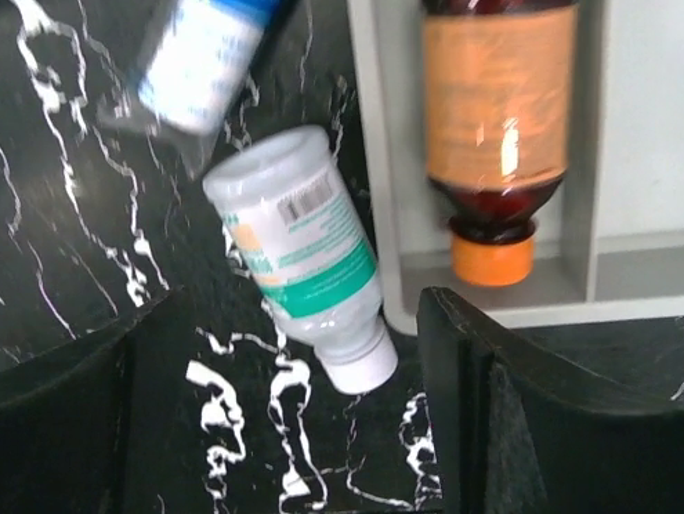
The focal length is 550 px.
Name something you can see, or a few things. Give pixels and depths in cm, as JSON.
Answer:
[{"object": "amber bottle", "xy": [498, 91], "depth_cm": 14.8}, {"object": "white bottle", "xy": [307, 264], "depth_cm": 18.0}, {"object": "blue tube", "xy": [217, 8], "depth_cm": 15.6}, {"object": "tray", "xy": [680, 78], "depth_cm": 18.4}]

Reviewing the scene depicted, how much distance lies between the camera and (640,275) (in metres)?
0.201

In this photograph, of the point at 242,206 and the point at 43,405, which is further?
the point at 242,206

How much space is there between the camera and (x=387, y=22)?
0.595ft

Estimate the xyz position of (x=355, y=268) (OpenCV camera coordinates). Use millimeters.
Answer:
(5, 4, 187)

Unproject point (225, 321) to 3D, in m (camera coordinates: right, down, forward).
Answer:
(-0.053, 0.029, 0.248)

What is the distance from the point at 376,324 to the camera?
0.207m

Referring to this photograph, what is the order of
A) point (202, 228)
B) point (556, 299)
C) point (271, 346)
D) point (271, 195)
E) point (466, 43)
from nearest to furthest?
point (466, 43), point (271, 195), point (556, 299), point (202, 228), point (271, 346)

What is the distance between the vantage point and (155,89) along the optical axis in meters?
0.169

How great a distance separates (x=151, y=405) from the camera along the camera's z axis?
110 millimetres

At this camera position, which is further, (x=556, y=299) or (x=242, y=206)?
(x=556, y=299)

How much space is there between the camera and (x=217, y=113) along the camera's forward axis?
0.587ft

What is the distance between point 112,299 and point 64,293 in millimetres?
23

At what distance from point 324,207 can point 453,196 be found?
0.041 m

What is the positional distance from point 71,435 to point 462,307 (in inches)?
3.22

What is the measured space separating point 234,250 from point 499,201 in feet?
0.377

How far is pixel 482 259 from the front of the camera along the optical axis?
0.182 metres

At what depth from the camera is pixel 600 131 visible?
0.535 ft
